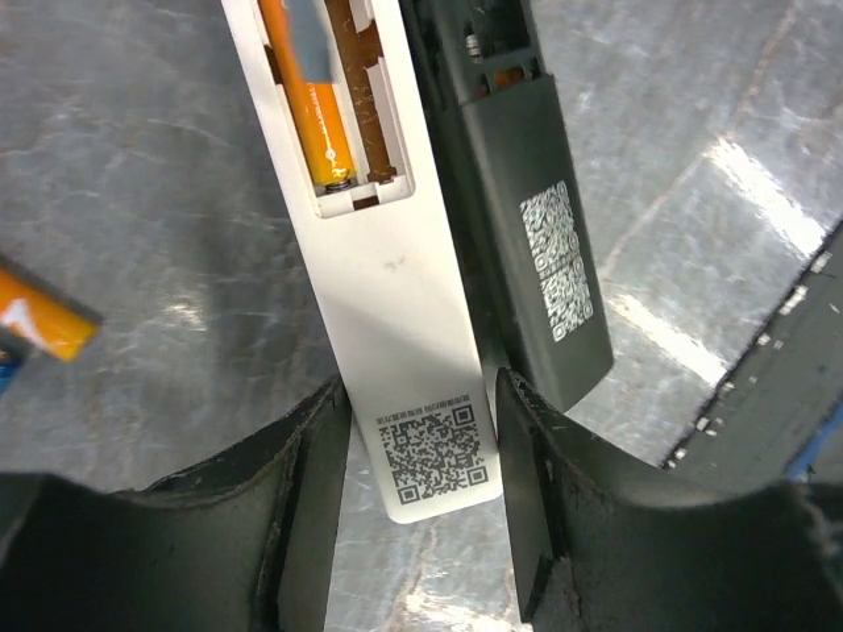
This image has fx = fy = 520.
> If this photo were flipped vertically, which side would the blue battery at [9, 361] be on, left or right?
Left
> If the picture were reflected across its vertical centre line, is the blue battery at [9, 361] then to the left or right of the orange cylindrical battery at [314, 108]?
Right
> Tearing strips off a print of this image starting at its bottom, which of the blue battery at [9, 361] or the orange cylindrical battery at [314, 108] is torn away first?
The blue battery
